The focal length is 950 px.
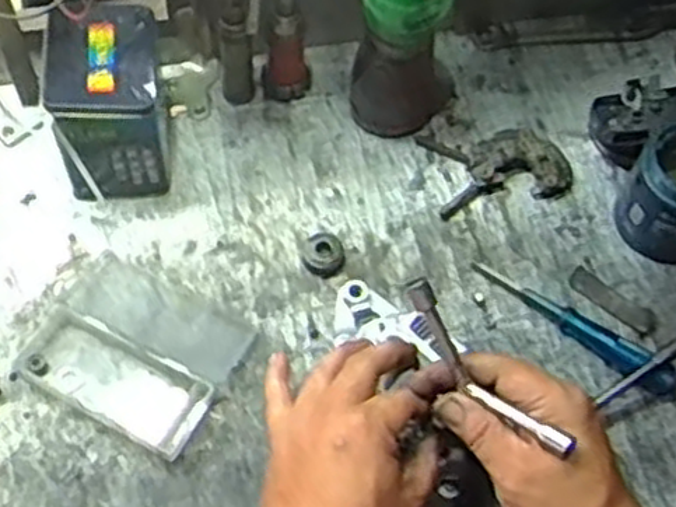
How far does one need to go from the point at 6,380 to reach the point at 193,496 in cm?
19.4

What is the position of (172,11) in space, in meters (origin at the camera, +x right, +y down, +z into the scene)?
(-0.165, -0.241, 0.945)

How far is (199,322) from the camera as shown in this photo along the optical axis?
0.842 m

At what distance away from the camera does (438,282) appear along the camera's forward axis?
2.870 feet

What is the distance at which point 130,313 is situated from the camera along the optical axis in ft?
2.778

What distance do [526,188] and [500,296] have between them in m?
0.125

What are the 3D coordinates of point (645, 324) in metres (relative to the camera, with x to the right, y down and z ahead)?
(0.275, 0.063, 0.856)

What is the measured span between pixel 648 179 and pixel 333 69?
35.2 cm

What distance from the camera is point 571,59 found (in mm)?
1035

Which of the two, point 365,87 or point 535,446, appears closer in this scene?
point 535,446

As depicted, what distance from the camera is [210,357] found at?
0.822 meters

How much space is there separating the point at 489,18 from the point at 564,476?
0.638 meters

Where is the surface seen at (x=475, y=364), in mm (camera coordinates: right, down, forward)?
(82, 66, 567)

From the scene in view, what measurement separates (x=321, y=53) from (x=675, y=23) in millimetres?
374

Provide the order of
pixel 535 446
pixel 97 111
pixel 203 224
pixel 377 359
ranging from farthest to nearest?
pixel 203 224, pixel 97 111, pixel 377 359, pixel 535 446

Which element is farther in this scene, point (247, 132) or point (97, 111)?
point (247, 132)

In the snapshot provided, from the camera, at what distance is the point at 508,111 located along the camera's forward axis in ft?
3.245

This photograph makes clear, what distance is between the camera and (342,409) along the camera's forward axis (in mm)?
572

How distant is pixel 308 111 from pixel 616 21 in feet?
1.141

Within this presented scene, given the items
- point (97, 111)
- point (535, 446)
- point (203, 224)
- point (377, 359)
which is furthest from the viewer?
point (203, 224)

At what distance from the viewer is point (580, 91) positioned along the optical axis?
1.012 metres

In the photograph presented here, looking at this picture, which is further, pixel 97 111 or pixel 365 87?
pixel 365 87

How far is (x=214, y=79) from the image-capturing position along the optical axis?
0.991 meters
